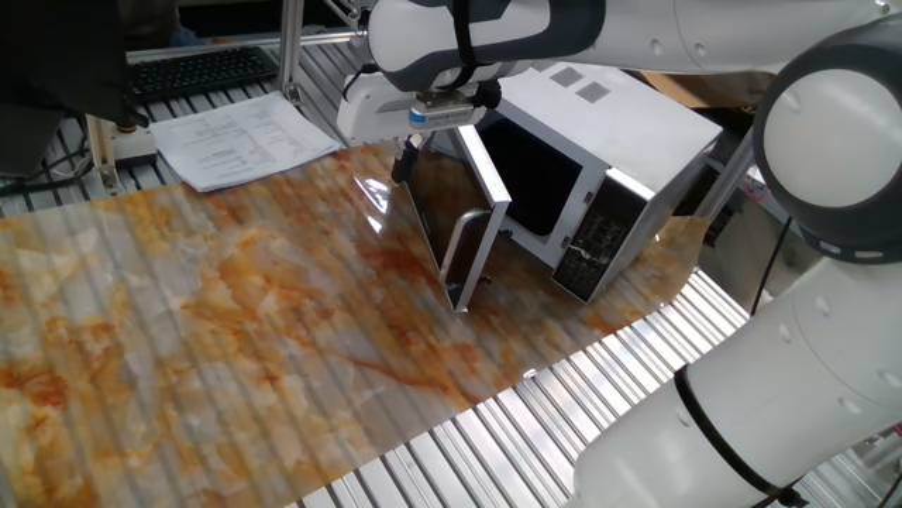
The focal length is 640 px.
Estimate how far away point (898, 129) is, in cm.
28.9
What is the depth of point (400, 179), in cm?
86.8
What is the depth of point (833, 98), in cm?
30.4
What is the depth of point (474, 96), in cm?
81.7
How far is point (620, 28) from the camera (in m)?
0.446
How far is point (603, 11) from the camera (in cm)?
44.5
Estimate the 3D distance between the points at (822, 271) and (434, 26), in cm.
34.7
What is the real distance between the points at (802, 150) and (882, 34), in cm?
6.5
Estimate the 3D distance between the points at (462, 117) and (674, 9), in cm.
43.7
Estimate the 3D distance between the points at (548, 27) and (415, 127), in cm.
35.5
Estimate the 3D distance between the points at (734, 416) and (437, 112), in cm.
50.4
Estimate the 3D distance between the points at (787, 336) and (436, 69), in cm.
35.0
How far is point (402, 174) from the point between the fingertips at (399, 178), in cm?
1.9
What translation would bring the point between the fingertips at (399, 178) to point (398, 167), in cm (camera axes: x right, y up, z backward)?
0.0, 1.2, 2.4
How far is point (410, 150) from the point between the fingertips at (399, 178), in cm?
5.6
